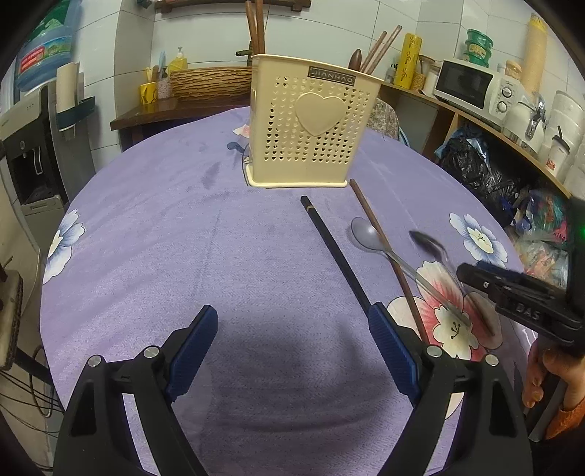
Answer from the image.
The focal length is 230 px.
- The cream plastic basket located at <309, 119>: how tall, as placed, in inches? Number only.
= 5.7
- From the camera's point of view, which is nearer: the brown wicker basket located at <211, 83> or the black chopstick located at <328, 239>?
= black chopstick
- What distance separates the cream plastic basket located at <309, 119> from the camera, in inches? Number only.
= 8.2
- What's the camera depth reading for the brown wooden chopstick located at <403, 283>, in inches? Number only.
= 7.3
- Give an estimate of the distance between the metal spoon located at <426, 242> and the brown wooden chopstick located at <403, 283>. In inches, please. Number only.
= 3.6
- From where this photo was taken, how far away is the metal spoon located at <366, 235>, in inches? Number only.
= 8.9
